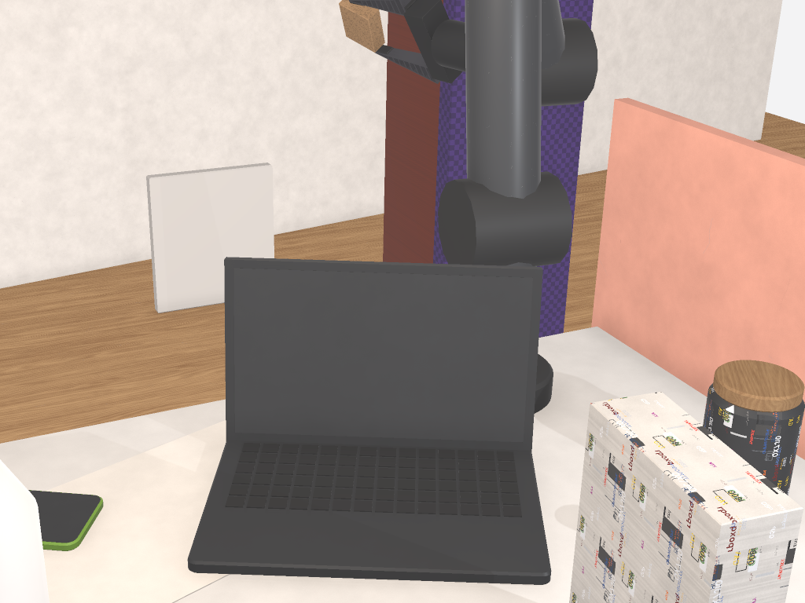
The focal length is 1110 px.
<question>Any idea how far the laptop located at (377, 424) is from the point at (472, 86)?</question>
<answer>34.4 cm</answer>
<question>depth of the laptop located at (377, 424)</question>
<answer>108.8 cm</answer>
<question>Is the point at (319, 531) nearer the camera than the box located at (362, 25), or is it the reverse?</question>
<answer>the point at (319, 531)</answer>
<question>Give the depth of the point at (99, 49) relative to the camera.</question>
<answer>364.5 cm</answer>
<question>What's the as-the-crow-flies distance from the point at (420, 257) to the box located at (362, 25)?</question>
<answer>188.5 cm</answer>
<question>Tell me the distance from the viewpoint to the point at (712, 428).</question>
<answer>99.9 cm</answer>
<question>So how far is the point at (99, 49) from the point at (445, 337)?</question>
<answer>290.9 cm</answer>
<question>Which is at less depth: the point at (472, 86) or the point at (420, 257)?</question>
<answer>the point at (472, 86)</answer>
